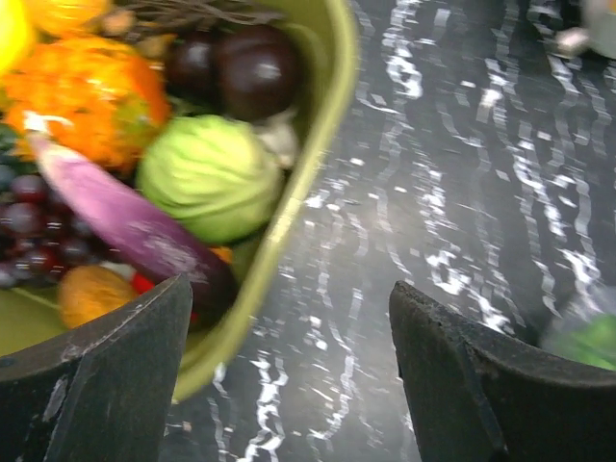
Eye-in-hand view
Prompt: how far is the hand from the pumpkin at (x=84, y=81) at the finger tips
A rough figure will do. Don't use digits.
Response: Twenty-one centimetres

